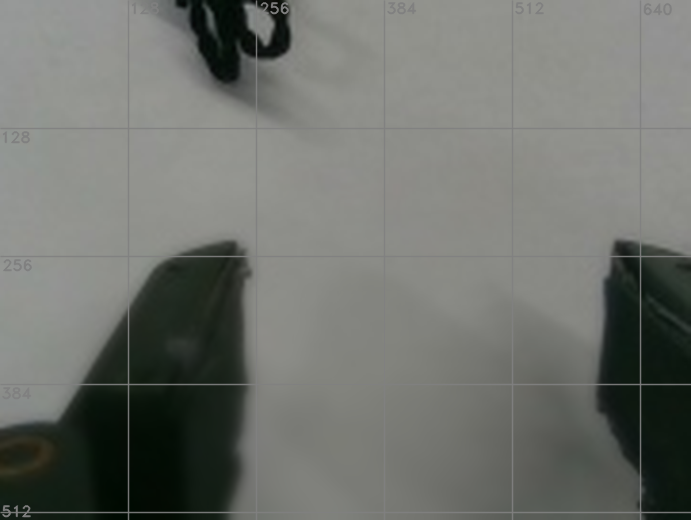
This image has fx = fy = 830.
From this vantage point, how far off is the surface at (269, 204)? about 13.1cm
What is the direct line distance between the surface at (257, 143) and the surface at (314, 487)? about 5.5cm
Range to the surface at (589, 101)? about 13.5cm
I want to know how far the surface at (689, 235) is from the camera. about 12.6cm
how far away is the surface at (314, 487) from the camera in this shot about 11.7cm
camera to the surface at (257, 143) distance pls about 13.5cm
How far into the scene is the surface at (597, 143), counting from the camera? about 13.2cm
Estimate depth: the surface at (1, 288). about 12.9cm
